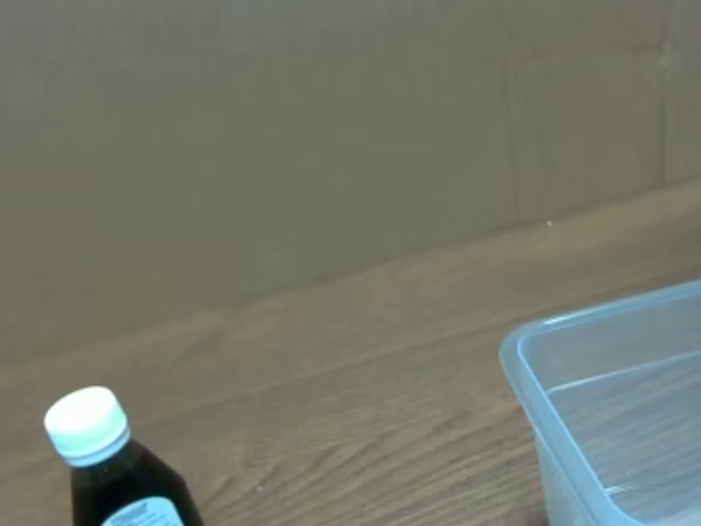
| width of the white cap near x=84, y=418 in scene | 3.0 centimeters |
| the white cap near x=84, y=418 distance from viewpoint | 27.6 centimeters |
